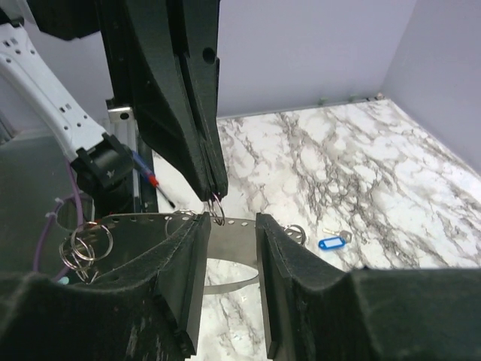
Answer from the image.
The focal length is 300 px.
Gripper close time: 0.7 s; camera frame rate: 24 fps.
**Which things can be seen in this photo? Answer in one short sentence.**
A marbled white surface, a black robot arm, dark gripper fingers, a wooden-handled item, a small blue object, some metal rings and cables are in view.

**Could you estimate how far the blue tag at pixel 331,242 is from the camera?**
around 527mm

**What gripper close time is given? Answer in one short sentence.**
The gripper close time is 0.7 s.

**Relative to where the hand is now, is the blue tag at pixel 331,242 left or right?**
right

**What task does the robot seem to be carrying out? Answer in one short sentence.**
The robot seems to be reaching toward small metal objects on a table, perhaps to pick one up.

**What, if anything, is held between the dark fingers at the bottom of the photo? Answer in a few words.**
Nothing that can be seen.

